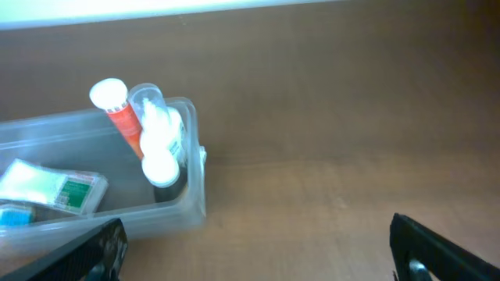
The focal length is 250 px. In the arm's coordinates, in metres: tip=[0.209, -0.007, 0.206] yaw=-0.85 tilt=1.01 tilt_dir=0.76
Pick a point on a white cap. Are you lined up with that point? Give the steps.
White cap: pixel (108, 90)
Where the gripper would land if lowered vertically: (258, 280)
Gap right in the picture ≈ -0.145 m
Gap up in the picture ≈ 0.154 m
Picture right, in the arm's axes = (cos(yaw), sin(yaw)) = (cos(-0.85), sin(-0.85)) = (0.660, -0.751)
Picture up, in the arm's axes = (-sin(yaw), cos(yaw)) = (0.751, 0.660)
Move = gap right × picture right + gap up × picture up = -0.145 × (0.660, -0.751) + 0.154 × (0.751, 0.660) = (0.020, 0.211) m
New position = tip + move = (0.209, -0.007) + (0.020, 0.211) = (0.229, 0.204) m
Distance to move = √(0.020² + 0.211²) = 0.212 m
Lined up (within 0.02 m)? 0.212 ≥ 0.02, so no
